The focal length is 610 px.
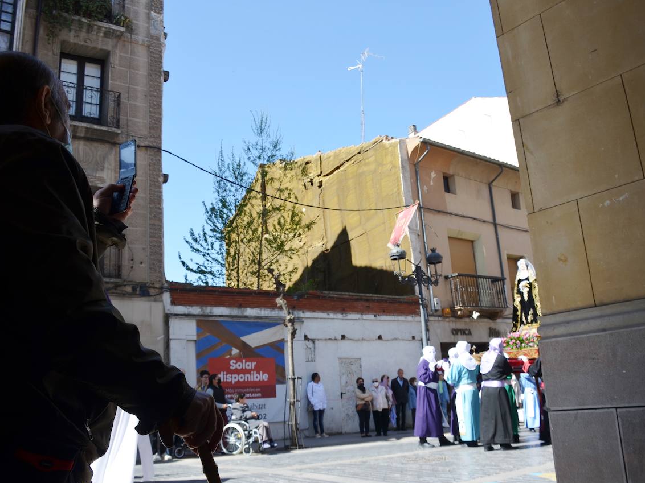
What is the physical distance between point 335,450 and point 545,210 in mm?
10473

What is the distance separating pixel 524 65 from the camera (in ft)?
13.8

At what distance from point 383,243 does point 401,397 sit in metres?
7.46

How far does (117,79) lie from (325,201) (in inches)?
478

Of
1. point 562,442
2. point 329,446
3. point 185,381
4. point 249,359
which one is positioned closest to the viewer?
point 185,381

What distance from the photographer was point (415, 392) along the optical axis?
20617 mm

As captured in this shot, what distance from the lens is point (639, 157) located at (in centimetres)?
352

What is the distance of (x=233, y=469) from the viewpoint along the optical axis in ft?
33.5

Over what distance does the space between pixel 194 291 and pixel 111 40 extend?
830 centimetres

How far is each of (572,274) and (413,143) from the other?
856 inches

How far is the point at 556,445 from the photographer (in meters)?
3.58

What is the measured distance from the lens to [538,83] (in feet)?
13.5

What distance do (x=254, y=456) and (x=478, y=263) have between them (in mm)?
15736

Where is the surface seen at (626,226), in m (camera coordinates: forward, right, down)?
(3.52, 1.74, -0.09)

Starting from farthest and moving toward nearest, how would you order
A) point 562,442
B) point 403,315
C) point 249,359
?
point 403,315 > point 249,359 > point 562,442

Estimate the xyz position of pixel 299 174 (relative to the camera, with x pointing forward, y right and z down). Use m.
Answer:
(26.93, -1.02, -2.93)

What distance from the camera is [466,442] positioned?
12.7 metres

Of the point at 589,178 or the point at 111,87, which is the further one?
the point at 111,87

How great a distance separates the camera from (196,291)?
18090 millimetres

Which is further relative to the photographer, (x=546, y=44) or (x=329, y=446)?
(x=329, y=446)

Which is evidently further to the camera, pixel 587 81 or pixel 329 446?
pixel 329 446

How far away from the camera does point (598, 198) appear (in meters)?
3.67

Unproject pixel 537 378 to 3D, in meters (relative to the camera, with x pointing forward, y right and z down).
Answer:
(12.18, 4.26, 2.72)
